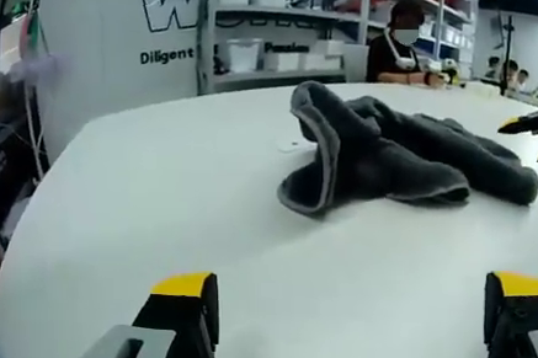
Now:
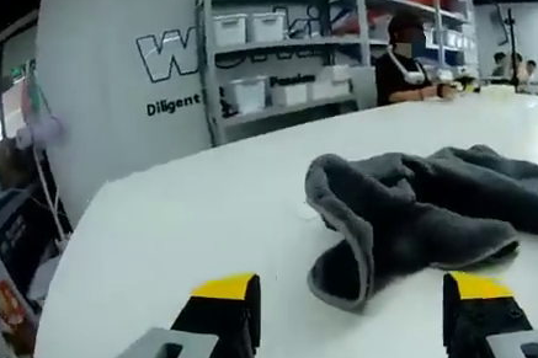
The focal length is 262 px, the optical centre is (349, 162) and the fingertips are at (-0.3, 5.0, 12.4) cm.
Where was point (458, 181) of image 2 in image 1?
[420, 130]
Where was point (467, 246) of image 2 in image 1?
[421, 180]
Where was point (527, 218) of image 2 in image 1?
[482, 177]
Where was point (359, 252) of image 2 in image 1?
[326, 154]
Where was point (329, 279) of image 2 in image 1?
[295, 191]
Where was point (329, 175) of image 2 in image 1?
[312, 94]
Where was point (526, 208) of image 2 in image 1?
[481, 166]
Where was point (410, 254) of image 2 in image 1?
[370, 180]
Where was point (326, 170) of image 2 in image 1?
[310, 90]
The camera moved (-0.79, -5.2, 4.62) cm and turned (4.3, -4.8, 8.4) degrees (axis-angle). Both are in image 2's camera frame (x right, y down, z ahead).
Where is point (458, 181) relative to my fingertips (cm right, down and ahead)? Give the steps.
In image 1: (420, 130)
Lens distortion: small
Corrected for the turn = (420, 130) rotated by (-4.3, 4.8, -8.4) degrees = (439, 137)
Disparity in y = 137 - 181 = -44 px
Pixels from centre = 137 - 162 = -25 px
Depth = (focal length * move down - pixels from centre * move ahead) / disparity = (262 * (-5.2) - (-25) * 4.62) / (-44) = (-1362.4 - (-115.5)) / (-44) = -1246.9 / (-44) = 28.3 cm
Right of the camera ≈ 12.5 cm
Down from the camera ≈ 2.1 cm
From the fingertips = (right, down, depth) - fingertips = (12.5, 2.1, 28.3) - (-0.3, 5.0, 12.4) = (12.8, -2.9, 15.9) cm
Would closing now pinch that exact spot? no
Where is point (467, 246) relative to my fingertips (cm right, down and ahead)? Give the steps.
In image 1: (421, 180)
Lens distortion: too large to triangulate
Depth by eye ≈ 22.3 cm
Right of the camera ≈ 11.2 cm
Down from the camera ≈ 8.0 cm
From the fingertips = (right, down, depth) - fingertips = (11.2, 8.0, 22.3) - (-0.3, 5.0, 12.4) = (11.5, 3.0, 9.9) cm
Would closing now pinch that exact spot? no
